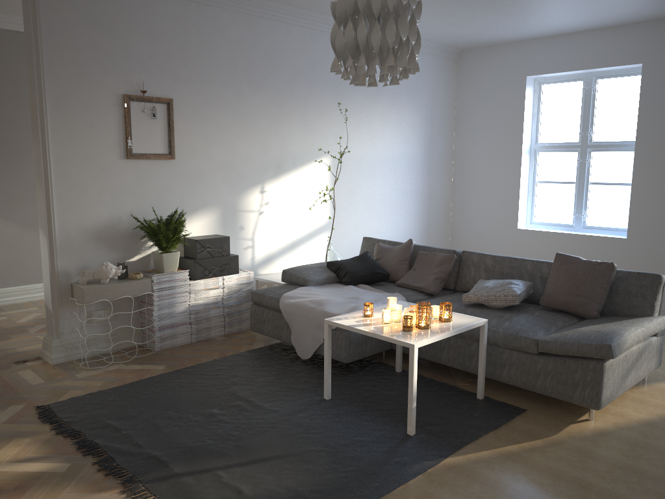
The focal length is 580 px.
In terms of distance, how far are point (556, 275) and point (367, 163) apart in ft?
9.05

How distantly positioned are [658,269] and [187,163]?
15.1 feet

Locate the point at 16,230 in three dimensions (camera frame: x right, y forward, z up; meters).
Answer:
(-3.18, 5.79, 0.28)

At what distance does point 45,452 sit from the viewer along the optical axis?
2846 mm

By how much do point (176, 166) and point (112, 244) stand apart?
810mm

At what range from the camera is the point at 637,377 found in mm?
3526

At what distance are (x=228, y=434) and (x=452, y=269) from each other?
2382mm

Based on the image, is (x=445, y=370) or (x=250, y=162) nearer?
(x=445, y=370)

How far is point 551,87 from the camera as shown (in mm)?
6508

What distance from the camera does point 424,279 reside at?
4.61 meters

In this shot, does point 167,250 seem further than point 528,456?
Yes

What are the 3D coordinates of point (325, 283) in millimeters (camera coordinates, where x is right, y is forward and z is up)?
(-61, 4690, -204)

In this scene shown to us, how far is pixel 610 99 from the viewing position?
608cm

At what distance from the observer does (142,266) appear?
450 centimetres

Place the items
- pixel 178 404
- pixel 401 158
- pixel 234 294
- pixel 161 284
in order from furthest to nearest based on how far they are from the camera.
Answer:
1. pixel 401 158
2. pixel 234 294
3. pixel 161 284
4. pixel 178 404

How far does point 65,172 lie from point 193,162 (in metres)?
1.02

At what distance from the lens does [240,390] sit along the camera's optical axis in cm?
363

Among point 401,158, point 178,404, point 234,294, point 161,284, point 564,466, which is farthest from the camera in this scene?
point 401,158

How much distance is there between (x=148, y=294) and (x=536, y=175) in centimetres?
462

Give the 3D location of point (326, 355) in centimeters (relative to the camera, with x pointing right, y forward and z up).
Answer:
(-4, 346, -58)

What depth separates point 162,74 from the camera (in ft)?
14.5

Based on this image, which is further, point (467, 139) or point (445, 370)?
point (467, 139)

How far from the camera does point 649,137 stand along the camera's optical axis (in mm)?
5621
